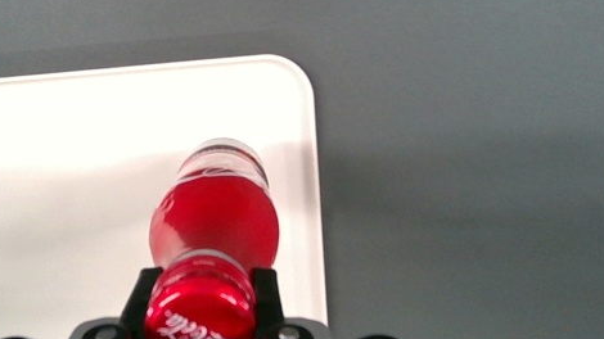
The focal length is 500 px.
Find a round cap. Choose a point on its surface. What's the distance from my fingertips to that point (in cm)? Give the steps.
Where the fingertips would meet: at (202, 296), depth ≈ 15.5 cm
Round cap: at (199, 321), depth ≈ 11.7 cm
Forward = object depth - fingertip depth = 11.7 - 15.5 = -3.8 cm
Right of the fingertips ≈ 0.2 cm
Down from the fingertips ≈ -0.7 cm
Total distance = sqrt(forward^2 + right^2 + down^2) = sqrt((-3.8)^2 + 0.2^2 + (-0.7)^2) = 3.9 cm
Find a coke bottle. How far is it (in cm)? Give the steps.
Location: (215, 227)
Edges: (153, 257), (271, 264)
Span in the image = sqrt((271 - 153)^2 + (264 - 257)^2) = 118 px
Real span ≈ 3.8 cm
Distance from the camera = focal length * real span / span in the image = 500 * 3.8 / 118 = 16.1 cm
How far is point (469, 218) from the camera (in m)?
0.357
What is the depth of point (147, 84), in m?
0.350
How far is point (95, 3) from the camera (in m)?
0.343
